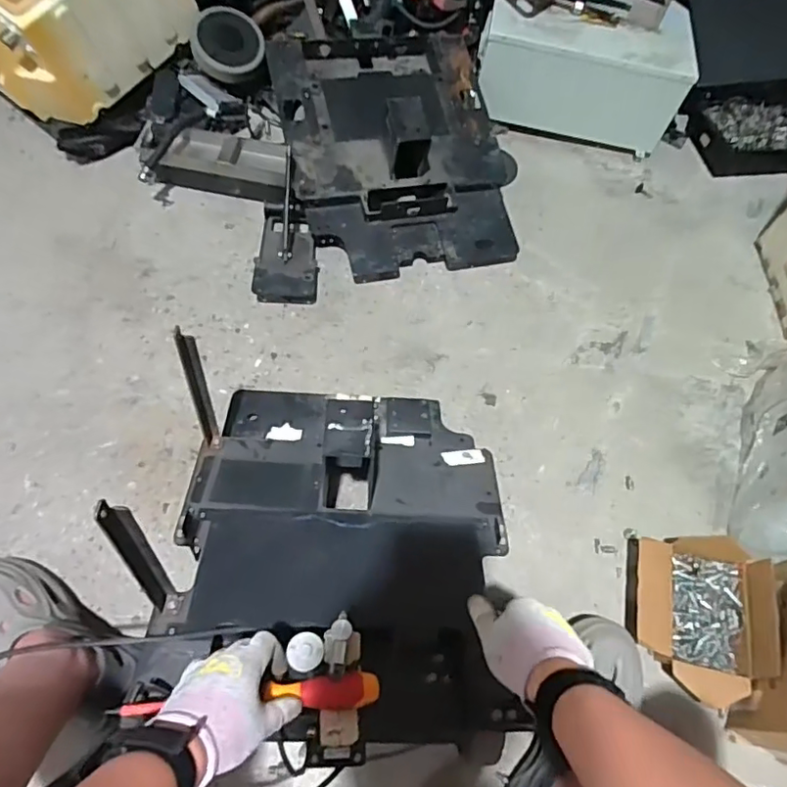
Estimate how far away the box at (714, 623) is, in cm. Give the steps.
Opposite edges: (716, 535), (717, 711)
Real size ≈ 25.4 cm
Apparent size = √((717 − 716)² + (711 − 535)²) = 176 px
Focal length ≈ 560 px
Distance = focal length × real size / apparent size = 560 × 25.4 / 176 = 80.8 cm
